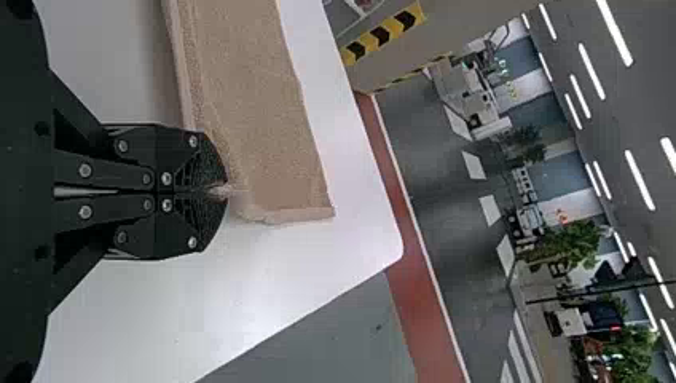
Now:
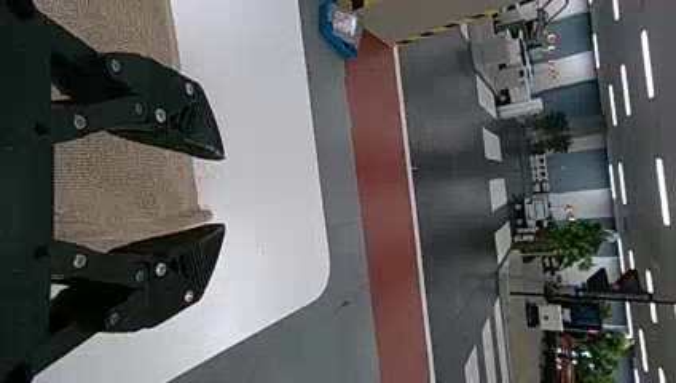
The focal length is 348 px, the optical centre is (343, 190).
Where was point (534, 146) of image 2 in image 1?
[513, 160]
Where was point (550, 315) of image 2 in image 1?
[571, 319]
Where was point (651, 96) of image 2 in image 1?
[603, 97]
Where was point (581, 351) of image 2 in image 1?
[611, 354]
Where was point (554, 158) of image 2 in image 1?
[534, 168]
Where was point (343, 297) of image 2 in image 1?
[376, 322]
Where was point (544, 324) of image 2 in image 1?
[567, 330]
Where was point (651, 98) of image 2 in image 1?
[603, 99]
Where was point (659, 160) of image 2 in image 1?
[627, 152]
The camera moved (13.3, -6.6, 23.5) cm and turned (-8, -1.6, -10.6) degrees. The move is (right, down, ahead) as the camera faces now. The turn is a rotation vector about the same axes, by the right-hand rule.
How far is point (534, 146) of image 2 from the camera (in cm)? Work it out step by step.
Same point in image 1: (513, 160)
Lens distortion: small
With the camera's turn undone = (513, 160) rotated by (8, 1.6, 10.6) degrees = (535, 144)
Shift in y = 144 - 146 = -2 px, too small to triangulate
Depth by eye ≈ 1314.0 cm
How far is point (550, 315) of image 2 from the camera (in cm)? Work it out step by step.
Same point in image 1: (571, 319)
Lens distortion: small
With the camera's turn undone = (571, 319) rotated by (8, 1.6, 10.6) degrees = (551, 307)
Shift in y = 307 - 315 = -8 px, too small to triangulate
Depth by eye ≈ 729.1 cm
